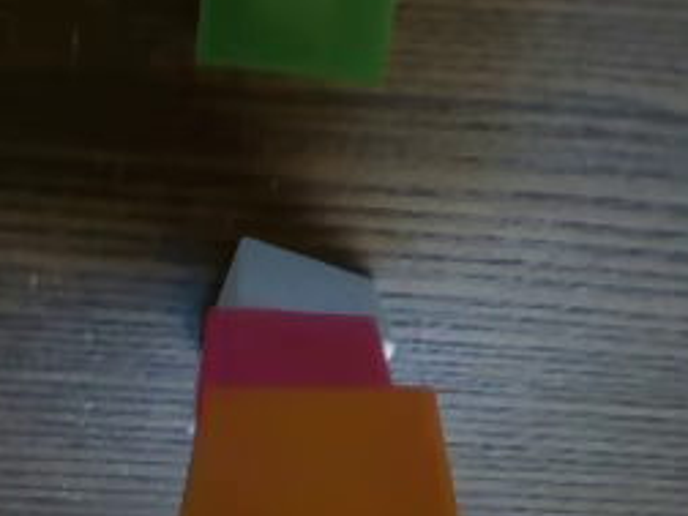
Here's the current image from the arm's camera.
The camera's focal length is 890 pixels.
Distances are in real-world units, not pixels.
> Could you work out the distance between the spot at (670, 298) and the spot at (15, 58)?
The distance separating the spot at (670, 298) and the spot at (15, 58) is roughly 12.3 centimeters.
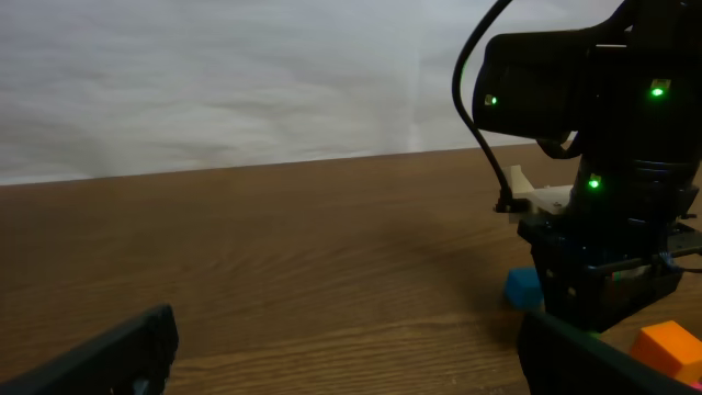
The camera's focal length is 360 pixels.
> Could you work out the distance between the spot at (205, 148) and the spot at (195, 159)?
The distance separating the spot at (205, 148) and the spot at (195, 159) is roughly 2.7 centimeters.
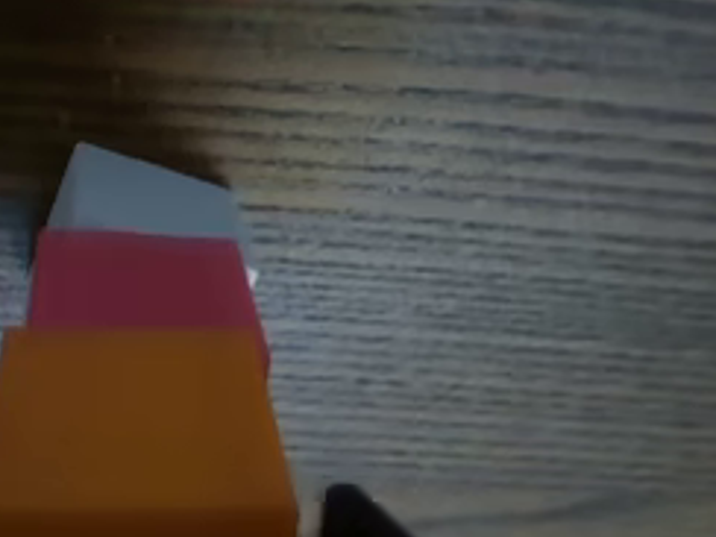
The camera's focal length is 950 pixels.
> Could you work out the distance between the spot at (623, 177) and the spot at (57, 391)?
The distance separating the spot at (623, 177) and the spot at (57, 391) is roughly 10.5 centimeters.
